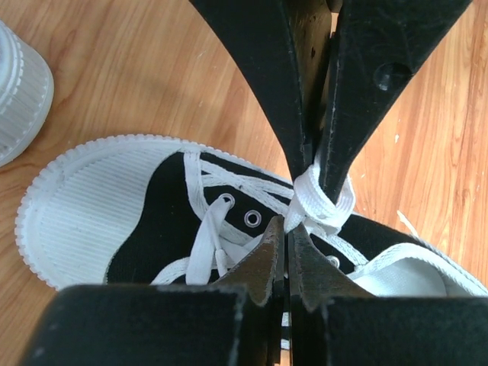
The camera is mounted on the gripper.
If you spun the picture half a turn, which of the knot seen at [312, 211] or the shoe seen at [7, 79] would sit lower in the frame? The shoe
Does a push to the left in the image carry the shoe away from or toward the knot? Away from
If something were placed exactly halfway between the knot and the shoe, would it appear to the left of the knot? Yes
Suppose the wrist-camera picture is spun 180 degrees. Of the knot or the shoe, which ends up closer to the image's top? The knot
